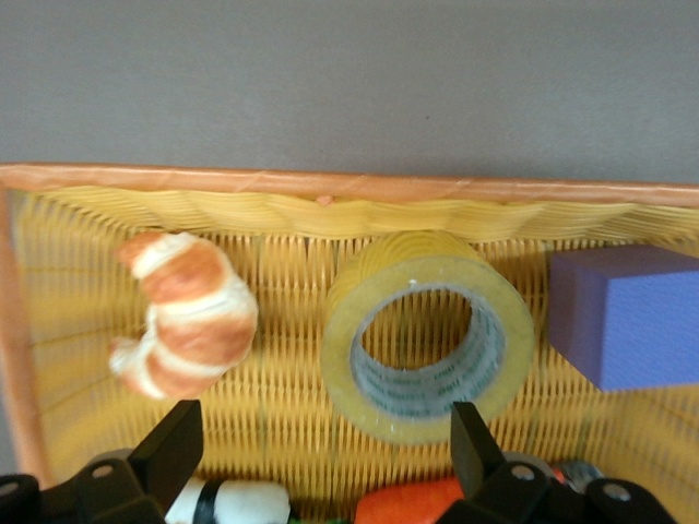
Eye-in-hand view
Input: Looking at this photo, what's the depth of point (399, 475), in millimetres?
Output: Somewhere near 288 mm.
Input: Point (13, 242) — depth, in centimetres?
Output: 21.3 cm.
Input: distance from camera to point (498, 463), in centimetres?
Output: Depth: 11.3 cm.
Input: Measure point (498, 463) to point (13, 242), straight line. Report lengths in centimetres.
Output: roughly 24.3 cm
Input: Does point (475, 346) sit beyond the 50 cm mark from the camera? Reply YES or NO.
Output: NO.
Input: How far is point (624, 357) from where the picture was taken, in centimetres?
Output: I'd estimate 20.8 cm.
